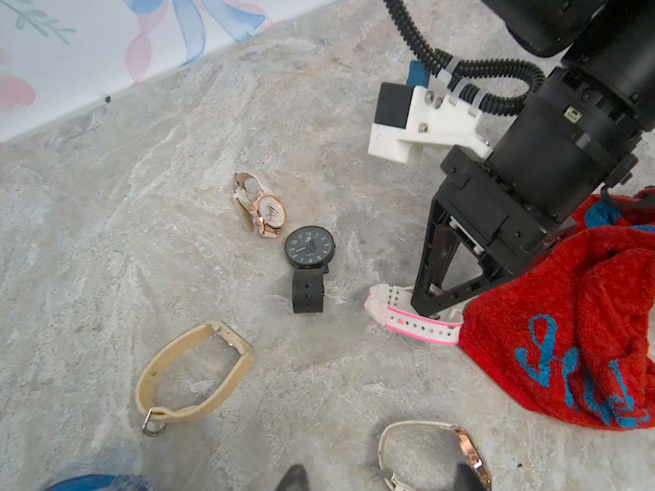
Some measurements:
Which side of the beige strap at (179, 347) needs a block so the black watch can't slide sideways into it, right or left, from the camera's view? right
If someone at the camera is told to take the rightmost of the two, which do they pick, the black watch or the beige strap at (179, 347)? the black watch
